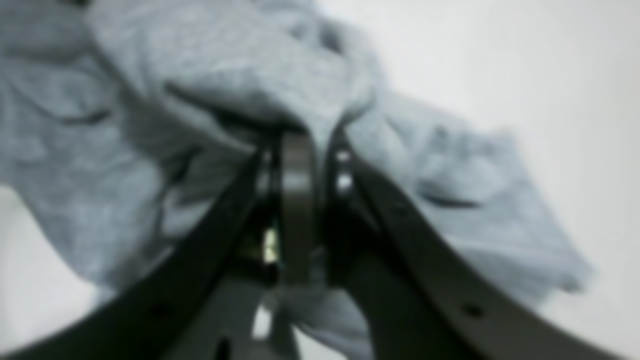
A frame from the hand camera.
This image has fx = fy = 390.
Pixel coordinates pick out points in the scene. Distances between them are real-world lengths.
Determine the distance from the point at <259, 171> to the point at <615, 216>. Close to 38.7 cm.
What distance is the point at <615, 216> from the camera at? It's about 35.8 cm away.
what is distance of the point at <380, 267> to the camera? Approximately 8.1 cm.
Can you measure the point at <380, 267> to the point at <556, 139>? 34.4 cm or so.
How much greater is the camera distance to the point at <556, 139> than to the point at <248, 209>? 26.9 cm farther.
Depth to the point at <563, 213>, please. 34.4 cm, roughly.
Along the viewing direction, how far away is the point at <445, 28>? 34.1 cm or so.
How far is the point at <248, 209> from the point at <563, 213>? 34.8 cm
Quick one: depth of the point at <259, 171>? About 9.8 cm.
